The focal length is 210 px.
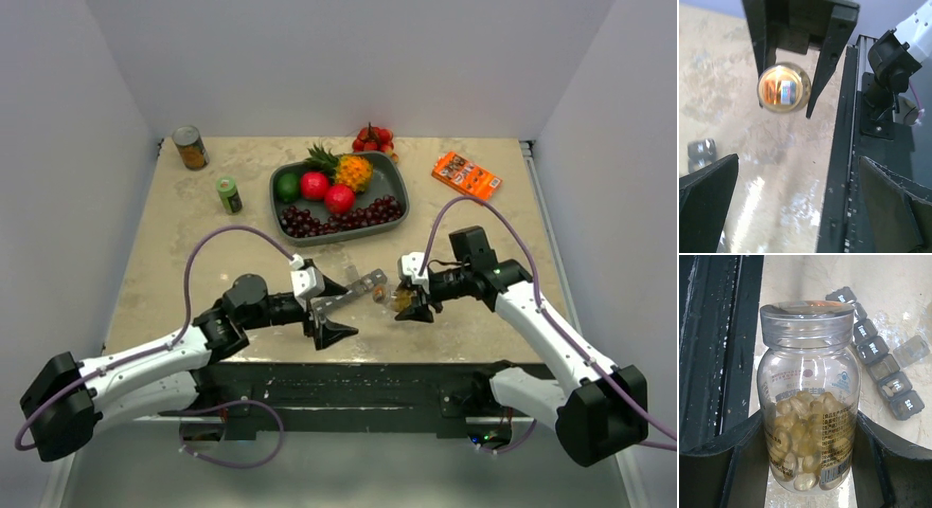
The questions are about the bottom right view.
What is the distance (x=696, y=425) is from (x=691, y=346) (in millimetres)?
111

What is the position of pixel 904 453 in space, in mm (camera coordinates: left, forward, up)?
(-33, 66, -24)

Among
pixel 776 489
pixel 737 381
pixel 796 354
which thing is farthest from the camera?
pixel 737 381

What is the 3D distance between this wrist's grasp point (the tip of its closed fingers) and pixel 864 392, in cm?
15.7

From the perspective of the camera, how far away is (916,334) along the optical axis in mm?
302

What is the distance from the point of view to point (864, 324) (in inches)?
11.09

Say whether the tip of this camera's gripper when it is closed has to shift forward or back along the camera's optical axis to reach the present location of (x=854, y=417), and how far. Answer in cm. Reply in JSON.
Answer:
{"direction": "back", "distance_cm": 4.5}

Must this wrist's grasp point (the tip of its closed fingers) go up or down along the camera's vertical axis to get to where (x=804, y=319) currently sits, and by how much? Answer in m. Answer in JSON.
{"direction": "up", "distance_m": 0.042}

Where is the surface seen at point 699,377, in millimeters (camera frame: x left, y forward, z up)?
(146, 290, 5)

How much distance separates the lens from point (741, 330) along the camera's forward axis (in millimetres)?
309

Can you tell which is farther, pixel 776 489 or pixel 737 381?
pixel 737 381

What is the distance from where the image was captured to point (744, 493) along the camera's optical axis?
0.08 metres

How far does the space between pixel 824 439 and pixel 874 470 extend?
0.086ft

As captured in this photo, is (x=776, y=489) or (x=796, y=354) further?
(x=776, y=489)

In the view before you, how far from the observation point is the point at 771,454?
108 mm

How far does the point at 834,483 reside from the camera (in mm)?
111

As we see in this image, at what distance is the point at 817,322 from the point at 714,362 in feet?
0.84

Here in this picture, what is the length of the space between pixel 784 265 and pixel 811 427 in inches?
12.41

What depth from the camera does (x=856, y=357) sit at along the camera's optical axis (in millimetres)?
295

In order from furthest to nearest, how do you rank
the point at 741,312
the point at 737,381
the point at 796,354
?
the point at 741,312 > the point at 737,381 > the point at 796,354

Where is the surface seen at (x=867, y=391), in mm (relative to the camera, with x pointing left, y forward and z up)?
(-87, 286, -14)

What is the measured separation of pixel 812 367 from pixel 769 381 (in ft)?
0.07

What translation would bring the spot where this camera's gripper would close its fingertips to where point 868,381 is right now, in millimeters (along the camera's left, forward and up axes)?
(-85, 140, 21)

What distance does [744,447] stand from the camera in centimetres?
8.5

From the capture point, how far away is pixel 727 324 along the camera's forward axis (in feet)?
1.01

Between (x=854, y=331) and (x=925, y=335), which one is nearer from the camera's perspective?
(x=854, y=331)

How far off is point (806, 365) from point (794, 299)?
26.3 centimetres
